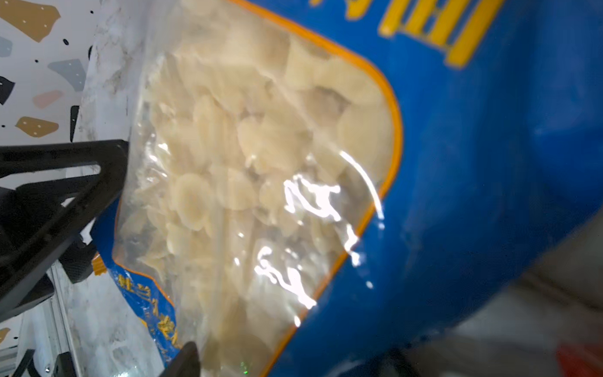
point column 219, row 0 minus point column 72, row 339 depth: -0.230 m
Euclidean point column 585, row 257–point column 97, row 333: 0.336 m
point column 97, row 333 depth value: 0.260 m
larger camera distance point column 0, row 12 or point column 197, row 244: Point column 0, row 12
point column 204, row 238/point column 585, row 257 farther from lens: Point column 204, row 238
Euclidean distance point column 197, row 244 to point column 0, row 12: 0.384 m
